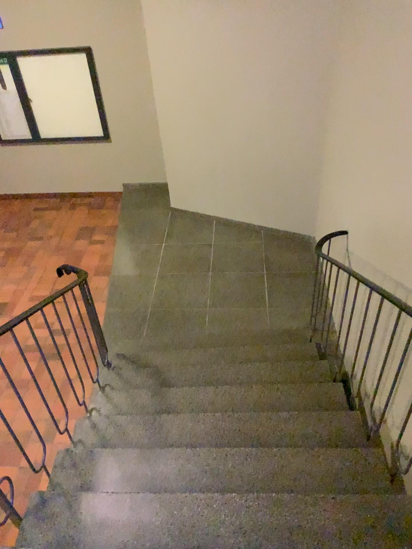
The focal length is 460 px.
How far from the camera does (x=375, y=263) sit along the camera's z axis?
2777 millimetres

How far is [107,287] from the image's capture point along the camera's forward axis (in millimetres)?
4820

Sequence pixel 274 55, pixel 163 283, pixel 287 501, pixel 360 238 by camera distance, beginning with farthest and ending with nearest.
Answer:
pixel 163 283
pixel 274 55
pixel 360 238
pixel 287 501

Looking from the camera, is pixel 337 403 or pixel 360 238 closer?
pixel 337 403

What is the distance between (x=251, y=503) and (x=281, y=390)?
113 cm

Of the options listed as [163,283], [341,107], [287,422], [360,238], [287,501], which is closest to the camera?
[287,501]

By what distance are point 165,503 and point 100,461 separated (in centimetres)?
50

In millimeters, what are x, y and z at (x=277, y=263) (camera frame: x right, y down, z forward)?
(783, -53, 4977)

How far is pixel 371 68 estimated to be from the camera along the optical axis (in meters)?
2.74

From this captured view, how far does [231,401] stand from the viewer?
9.44 ft

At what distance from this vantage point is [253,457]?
7.44 feet

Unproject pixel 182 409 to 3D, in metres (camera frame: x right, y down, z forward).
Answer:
(-0.14, 0.87, 2.80)

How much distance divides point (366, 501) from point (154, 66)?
4.41m

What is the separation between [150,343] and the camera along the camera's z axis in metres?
3.93

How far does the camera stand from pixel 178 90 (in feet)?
15.8

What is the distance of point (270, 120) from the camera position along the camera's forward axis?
14.9ft

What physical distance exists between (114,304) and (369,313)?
8.71 ft

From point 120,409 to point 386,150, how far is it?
219cm

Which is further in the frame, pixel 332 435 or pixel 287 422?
pixel 287 422

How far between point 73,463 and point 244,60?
3.72 meters

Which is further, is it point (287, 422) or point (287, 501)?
point (287, 422)

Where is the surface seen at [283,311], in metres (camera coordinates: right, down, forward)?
(0.74, 0.40, 4.34)

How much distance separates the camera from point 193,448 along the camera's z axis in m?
2.37
